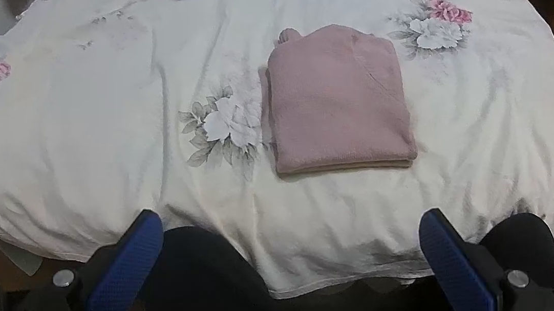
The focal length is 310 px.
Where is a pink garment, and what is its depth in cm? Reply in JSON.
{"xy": [339, 111], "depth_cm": 54.3}
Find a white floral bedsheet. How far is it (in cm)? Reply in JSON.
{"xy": [120, 99], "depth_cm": 51.9}
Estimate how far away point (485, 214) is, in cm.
46.1
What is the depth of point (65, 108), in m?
0.49
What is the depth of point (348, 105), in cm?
54.9
